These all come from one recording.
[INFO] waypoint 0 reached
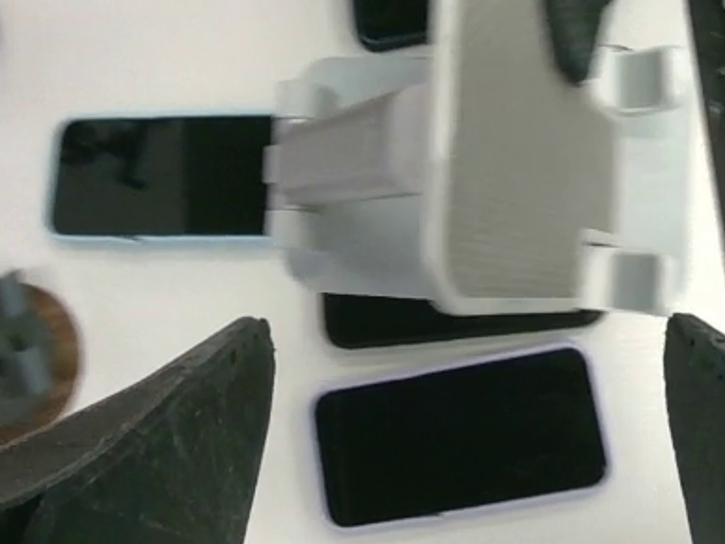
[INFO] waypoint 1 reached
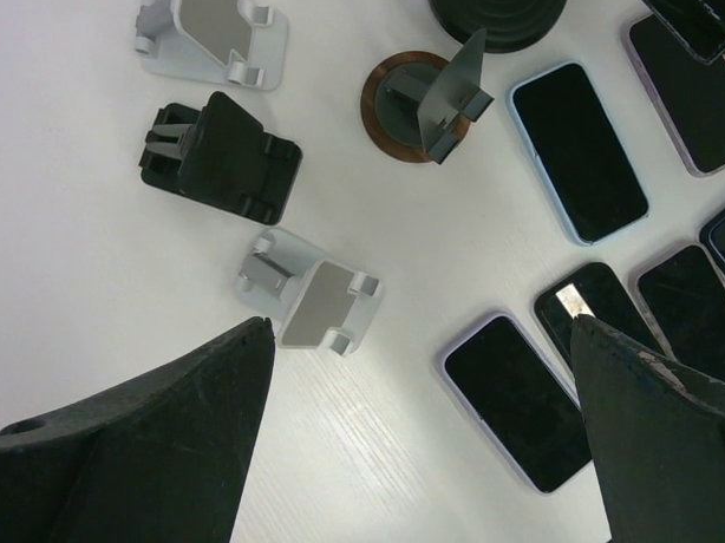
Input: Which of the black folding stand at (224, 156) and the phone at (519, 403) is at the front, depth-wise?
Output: the black folding stand
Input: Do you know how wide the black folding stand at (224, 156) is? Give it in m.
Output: 0.069 m
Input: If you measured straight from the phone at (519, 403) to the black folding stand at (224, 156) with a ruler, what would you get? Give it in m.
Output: 0.293 m
